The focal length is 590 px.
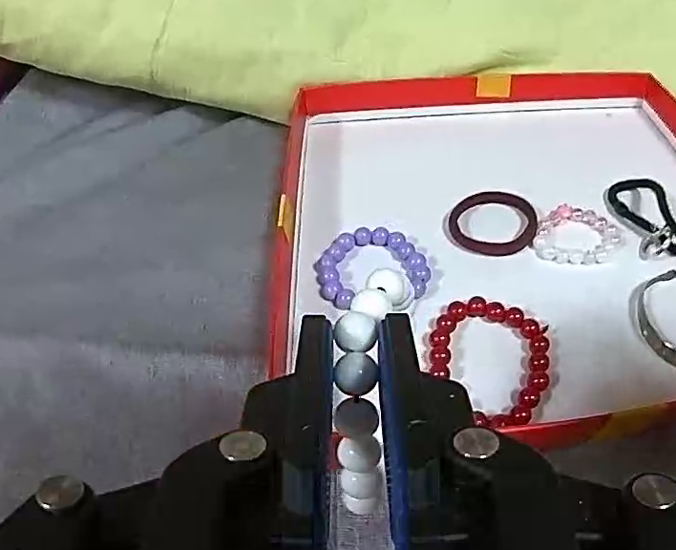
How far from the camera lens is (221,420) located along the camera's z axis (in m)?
0.242

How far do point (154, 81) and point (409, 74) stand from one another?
0.181m

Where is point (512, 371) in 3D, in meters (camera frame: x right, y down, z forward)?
(0.075, 0.043, 0.244)

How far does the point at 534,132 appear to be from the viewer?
0.373 m

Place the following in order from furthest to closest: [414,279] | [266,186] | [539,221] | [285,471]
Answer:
[266,186], [539,221], [414,279], [285,471]

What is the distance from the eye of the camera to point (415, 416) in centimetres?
9.1

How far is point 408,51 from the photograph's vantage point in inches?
15.22

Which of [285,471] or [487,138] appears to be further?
[487,138]

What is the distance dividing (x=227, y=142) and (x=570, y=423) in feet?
0.959

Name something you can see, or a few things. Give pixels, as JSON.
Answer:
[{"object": "red bead bracelet", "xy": [486, 362]}, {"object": "pale pink bead bracelet", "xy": [581, 235]}, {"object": "black hair tie", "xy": [644, 209]}, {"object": "dark maroon ring-shaped band", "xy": [493, 225]}, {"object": "purple bead bracelet", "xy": [343, 266]}]

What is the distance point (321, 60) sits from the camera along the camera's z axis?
37.8 cm

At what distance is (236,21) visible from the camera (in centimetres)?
36.5

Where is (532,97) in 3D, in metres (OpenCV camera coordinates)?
(0.140, -0.123, 0.389)

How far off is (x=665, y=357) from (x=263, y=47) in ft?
1.014

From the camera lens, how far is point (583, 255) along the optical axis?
0.940 ft

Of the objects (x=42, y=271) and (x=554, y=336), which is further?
(x=42, y=271)

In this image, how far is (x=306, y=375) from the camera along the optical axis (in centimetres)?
10.3

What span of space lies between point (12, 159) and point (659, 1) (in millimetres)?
540
